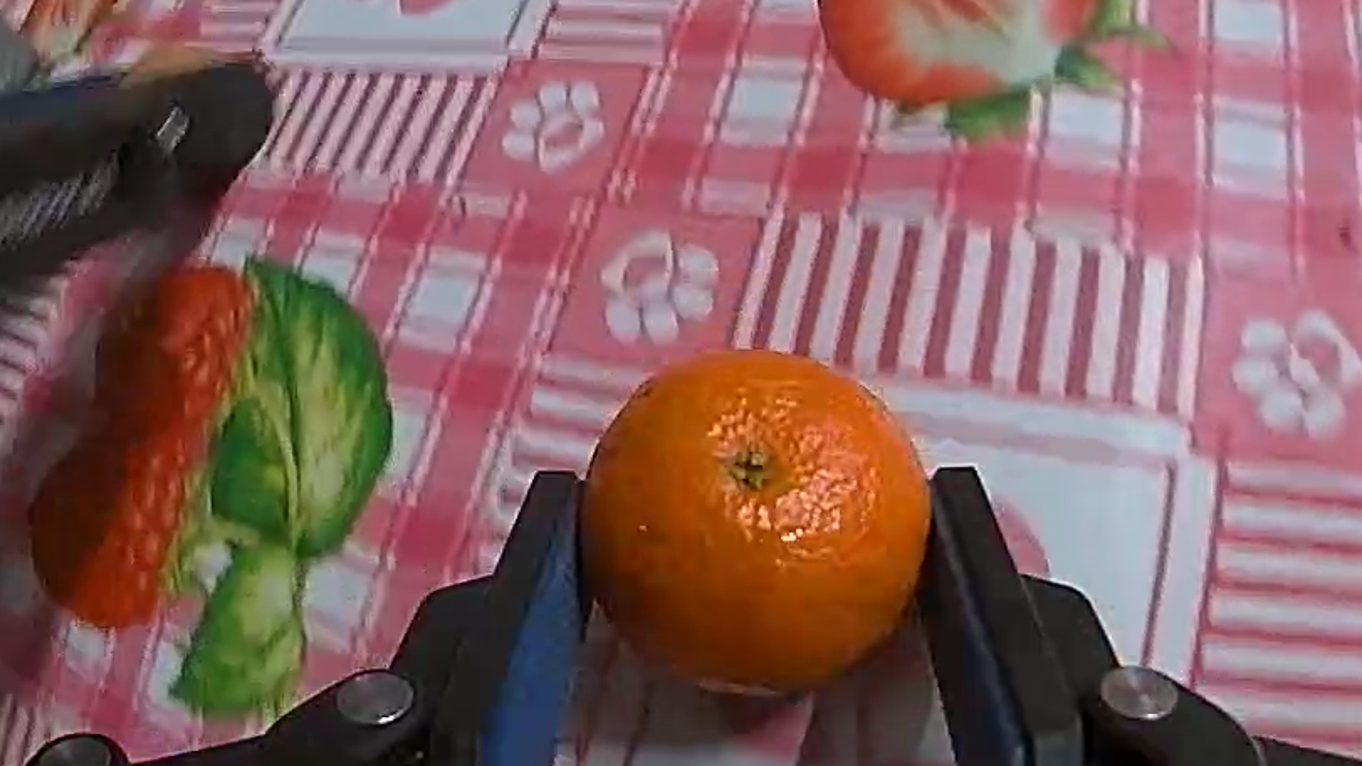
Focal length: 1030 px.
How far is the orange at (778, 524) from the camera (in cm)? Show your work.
Real span ≈ 3.6 cm
Endpoints: (585, 492), (923, 549)
Span in the image = √((923 − 585)² + (549 − 492)²) = 343 px
Depth = focal length × real span ÷ span in the image = 1030 × 3.6 ÷ 343 = 10.8 cm
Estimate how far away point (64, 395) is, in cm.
18.0
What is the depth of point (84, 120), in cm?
11.1
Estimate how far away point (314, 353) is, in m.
0.169
